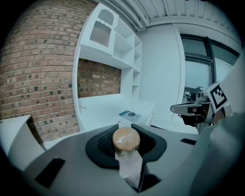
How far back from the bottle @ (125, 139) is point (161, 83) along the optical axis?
Around 93.7 cm deeper.
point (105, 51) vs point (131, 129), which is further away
Farther: point (105, 51)
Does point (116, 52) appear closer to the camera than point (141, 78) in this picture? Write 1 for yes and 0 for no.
1
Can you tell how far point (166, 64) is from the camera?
Maybe 89.7 cm.
